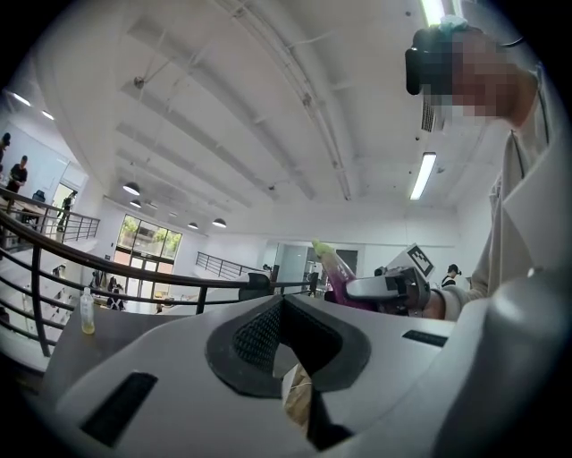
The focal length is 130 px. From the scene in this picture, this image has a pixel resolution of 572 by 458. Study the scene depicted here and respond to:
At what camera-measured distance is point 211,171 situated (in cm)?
411.4

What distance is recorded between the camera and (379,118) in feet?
5.022

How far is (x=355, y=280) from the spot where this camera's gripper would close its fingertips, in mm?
100

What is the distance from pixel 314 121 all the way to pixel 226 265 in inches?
251.57

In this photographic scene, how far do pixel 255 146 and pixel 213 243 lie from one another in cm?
614.4

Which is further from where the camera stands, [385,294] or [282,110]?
[282,110]

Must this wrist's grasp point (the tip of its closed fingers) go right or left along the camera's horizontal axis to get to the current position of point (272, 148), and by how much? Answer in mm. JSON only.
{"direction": "left", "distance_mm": 275}

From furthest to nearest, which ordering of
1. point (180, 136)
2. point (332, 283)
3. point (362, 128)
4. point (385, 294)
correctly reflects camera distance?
1. point (180, 136)
2. point (362, 128)
3. point (332, 283)
4. point (385, 294)

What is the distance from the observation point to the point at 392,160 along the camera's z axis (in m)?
2.136

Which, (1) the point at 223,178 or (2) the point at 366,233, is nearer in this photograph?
(2) the point at 366,233

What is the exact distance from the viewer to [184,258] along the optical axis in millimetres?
6715

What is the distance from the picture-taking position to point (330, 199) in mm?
4086

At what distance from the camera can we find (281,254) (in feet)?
20.812

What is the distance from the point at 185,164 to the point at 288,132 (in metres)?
3.661

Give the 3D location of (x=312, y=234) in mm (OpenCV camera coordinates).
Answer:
(869, 259, 4070)

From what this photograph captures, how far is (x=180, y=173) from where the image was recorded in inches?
160.81

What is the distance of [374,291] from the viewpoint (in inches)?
5.65

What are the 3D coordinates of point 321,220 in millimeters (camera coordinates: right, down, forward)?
(1145, -184, 4044)

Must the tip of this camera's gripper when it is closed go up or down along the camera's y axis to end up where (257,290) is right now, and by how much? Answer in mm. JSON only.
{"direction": "down", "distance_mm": 696}

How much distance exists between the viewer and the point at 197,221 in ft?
23.114

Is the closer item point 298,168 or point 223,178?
point 298,168

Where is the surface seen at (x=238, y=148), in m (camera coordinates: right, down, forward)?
(-1.202, -2.054, 3.120)

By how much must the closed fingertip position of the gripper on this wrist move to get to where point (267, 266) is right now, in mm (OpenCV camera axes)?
(-747, 1727, 5727)

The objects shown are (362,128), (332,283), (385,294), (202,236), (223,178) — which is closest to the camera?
(385,294)

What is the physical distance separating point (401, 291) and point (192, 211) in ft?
28.173

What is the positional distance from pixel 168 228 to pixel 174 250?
139.8 cm

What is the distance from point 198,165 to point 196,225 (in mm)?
3930
